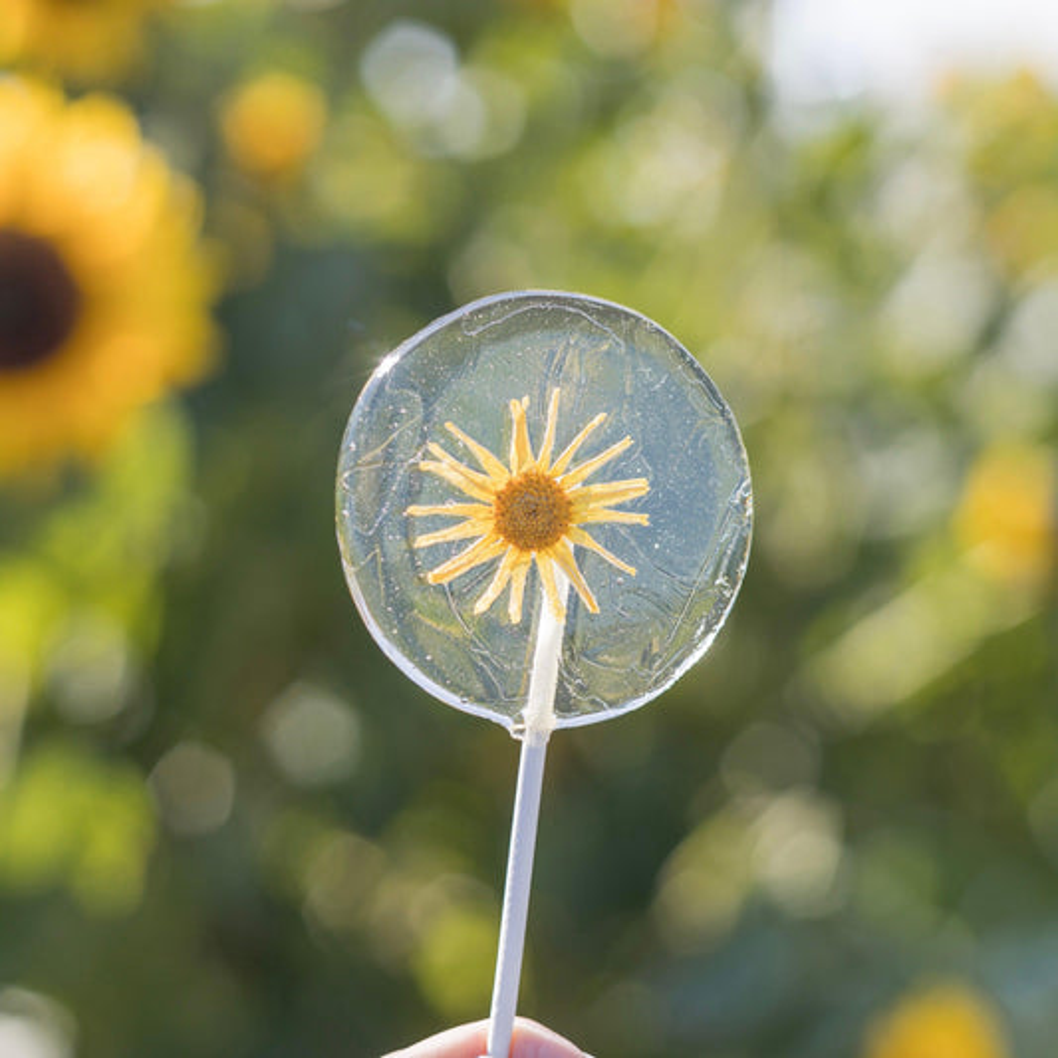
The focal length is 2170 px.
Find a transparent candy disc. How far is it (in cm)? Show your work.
Position in the image: (544, 507)
Edge pixels: (465, 308), (624, 709)
Size in the image = sqrt((624 - 465)^2 + (709 - 308)^2) = 431 px
True size: about 5.3 cm
Distance from the camera = focal length * true size / size in the image = 2170 * 5.3 / 431 = 26.7 cm
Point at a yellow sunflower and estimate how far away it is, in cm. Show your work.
Position in the image: (529, 511)
Edge pixels: (413, 542), (646, 479)
Size in the image = sqrt((646 - 413)^2 + (542 - 479)^2) = 241 px
True size: about 2.8 cm
Distance from the camera = focal length * true size / size in the image = 2170 * 2.8 / 241 = 25.2 cm
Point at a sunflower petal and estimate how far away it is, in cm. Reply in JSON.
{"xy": [467, 560], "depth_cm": 25.9}
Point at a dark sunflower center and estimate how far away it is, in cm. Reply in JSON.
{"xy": [532, 511], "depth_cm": 25.3}
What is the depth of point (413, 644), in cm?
26.7
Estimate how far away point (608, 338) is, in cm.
26.6
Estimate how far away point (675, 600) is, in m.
0.270
